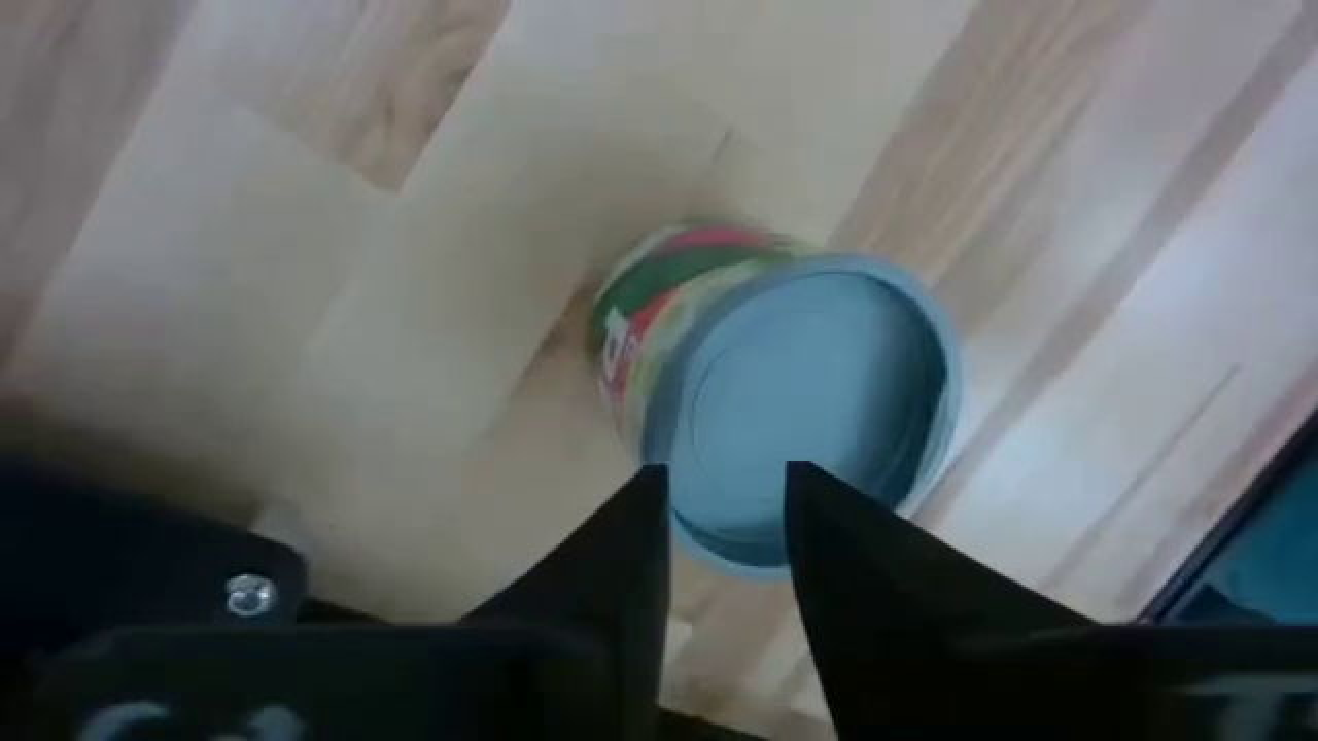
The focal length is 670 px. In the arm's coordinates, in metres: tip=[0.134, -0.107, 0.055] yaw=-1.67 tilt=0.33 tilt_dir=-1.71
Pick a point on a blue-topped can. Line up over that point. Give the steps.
Blue-topped can: at (793, 402)
Going straight down, the gripper lands at: (698, 459)
Offset right in the image ≈ 0.018 m
Offset up in the image ≈ 0.009 m
Image right, in the arm's axes = (cos(yaw), sin(yaw)) = (cos(-1.67), sin(-1.67)) = (-0.099, -0.995)
Image up, in the arm's axes = (-sin(yaw), cos(yaw)) = (0.995, -0.099)
Move = offset right * image right + offset up * image up = 0.018 * (-0.099, -0.995) + 0.009 * (0.995, -0.099) = (0.007, -0.019) m
Target = tip + move = (0.134, -0.107) + (0.007, -0.019) = (0.141, -0.126) m
Length of the move = sqrt(0.007^2 + (-0.019)^2) = 0.02025 m
Lined up already (within 0.02 m)? 0.02025 >= 0.02, so no
